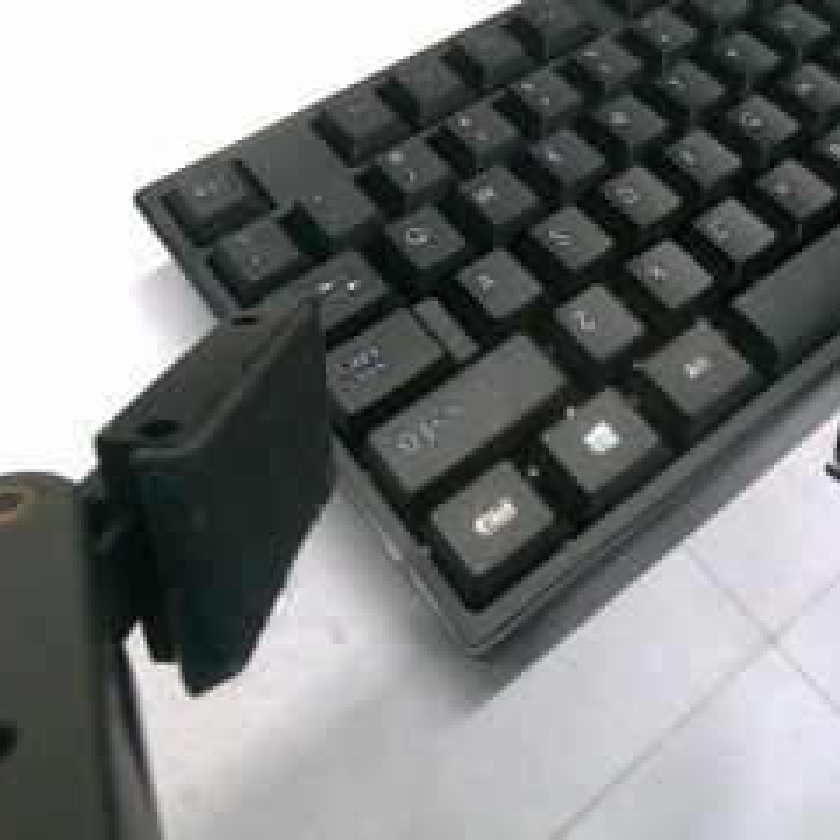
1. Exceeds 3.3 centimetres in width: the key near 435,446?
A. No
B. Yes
A
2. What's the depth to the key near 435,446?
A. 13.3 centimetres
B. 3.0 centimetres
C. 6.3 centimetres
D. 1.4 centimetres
A
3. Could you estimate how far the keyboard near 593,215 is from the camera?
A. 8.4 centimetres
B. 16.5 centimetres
B
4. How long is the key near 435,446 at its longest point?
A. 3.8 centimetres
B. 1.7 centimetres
A
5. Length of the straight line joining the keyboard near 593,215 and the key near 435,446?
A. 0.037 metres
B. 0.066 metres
B
